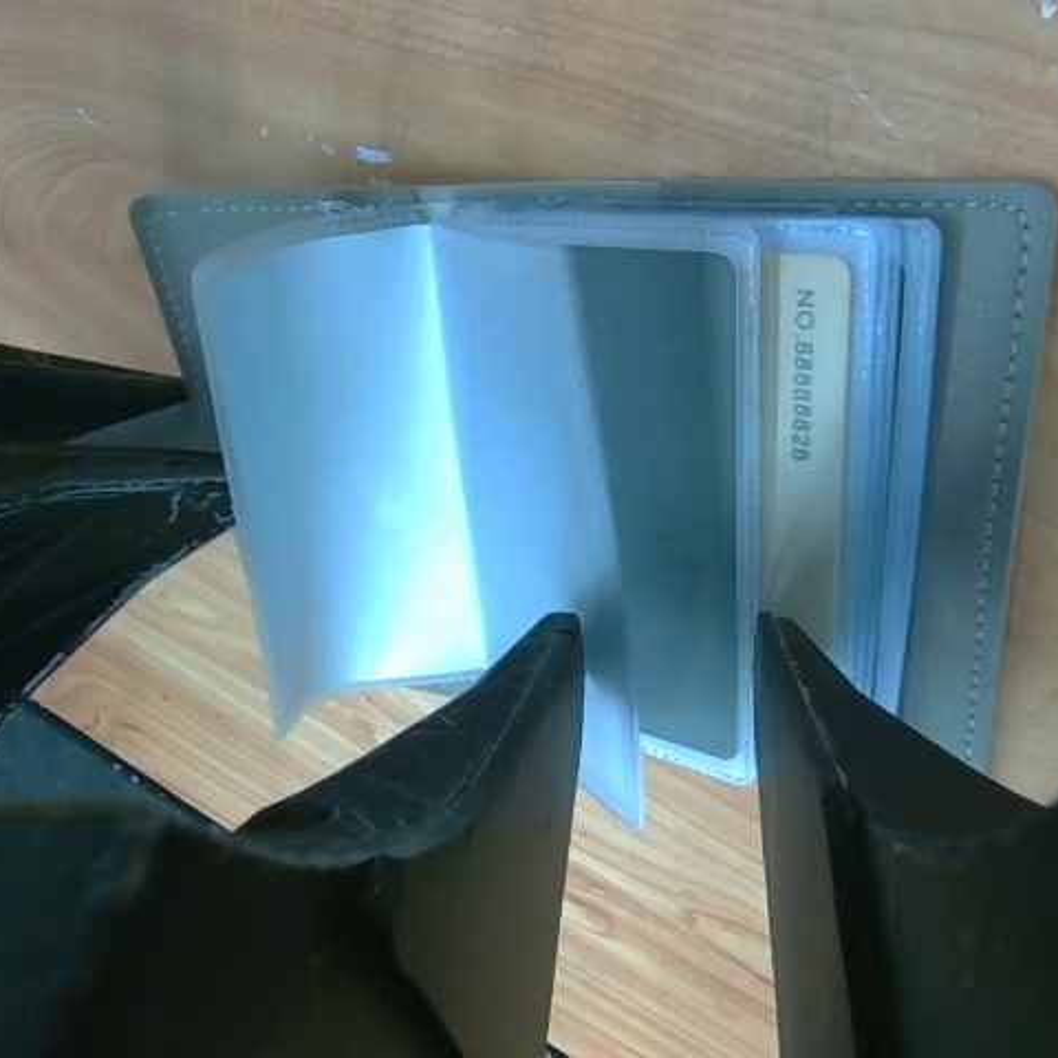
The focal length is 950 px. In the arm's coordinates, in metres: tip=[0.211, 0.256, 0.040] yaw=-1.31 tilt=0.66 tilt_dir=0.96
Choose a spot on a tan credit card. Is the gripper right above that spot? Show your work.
Tan credit card: at (807, 276)
Going straight down, the gripper lands at: (657, 610)
Gap right in the picture ≈ 0.023 m
Gap up in the picture ≈ 0.055 m
Picture right, in the arm's axes = (cos(yaw), sin(yaw)) = (cos(-1.31), sin(-1.31)) = (0.258, -0.966)
Picture up, in the arm's axes = (-sin(yaw), cos(yaw)) = (0.966, 0.258)
Move = gap right × picture right + gap up × picture up = 0.023 × (0.258, -0.966) + 0.055 × (0.966, 0.258) = (0.059, -0.008) m
Target = tip + move = (0.211, 0.256) + (0.059, -0.008) = (0.270, 0.248) m
Distance to move = √(0.059² + (-0.008)²) = 0.060 m
Lined up (within 0.02 m)? 0.060 ≥ 0.02, so no
